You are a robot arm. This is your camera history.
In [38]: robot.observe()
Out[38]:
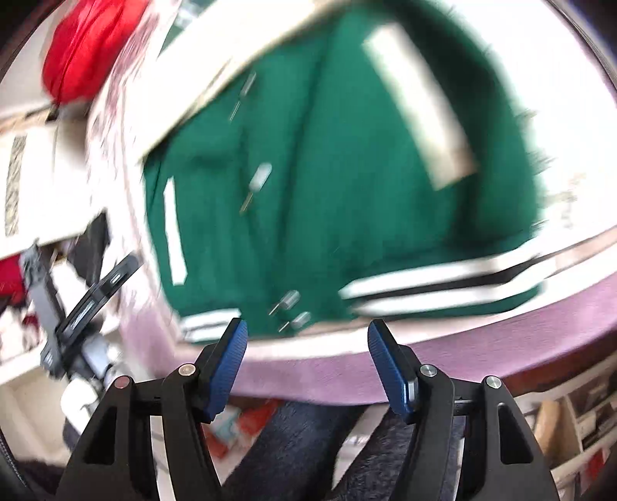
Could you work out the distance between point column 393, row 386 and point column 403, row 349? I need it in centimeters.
Approx. 1.6 cm
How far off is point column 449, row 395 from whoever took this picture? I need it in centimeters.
Approx. 5.3 cm
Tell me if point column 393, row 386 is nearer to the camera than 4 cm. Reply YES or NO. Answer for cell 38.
NO
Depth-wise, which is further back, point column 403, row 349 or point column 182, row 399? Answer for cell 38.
Point column 403, row 349
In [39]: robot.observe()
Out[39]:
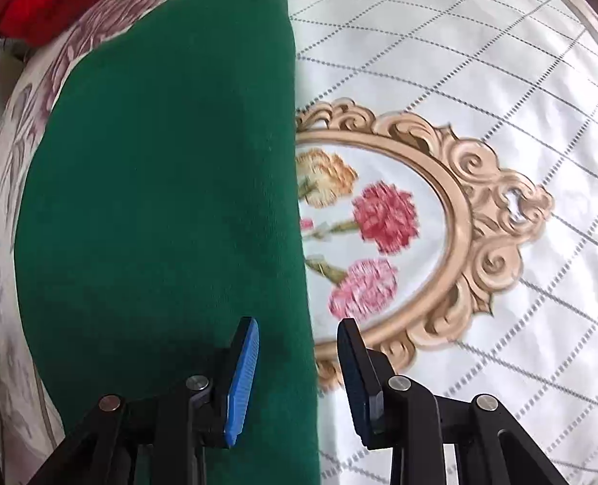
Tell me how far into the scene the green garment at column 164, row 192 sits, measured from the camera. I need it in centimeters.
Approx. 12.2 cm
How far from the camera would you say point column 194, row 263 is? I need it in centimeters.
Approx. 11.3 cm
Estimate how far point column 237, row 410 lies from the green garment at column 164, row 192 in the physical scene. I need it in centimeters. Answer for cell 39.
Approx. 9.7 cm
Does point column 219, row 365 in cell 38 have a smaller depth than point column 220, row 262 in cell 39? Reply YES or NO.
YES
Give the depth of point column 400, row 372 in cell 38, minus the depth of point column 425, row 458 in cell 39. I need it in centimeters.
2.9 cm
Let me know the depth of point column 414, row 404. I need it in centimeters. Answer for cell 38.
Approx. 5.7 cm
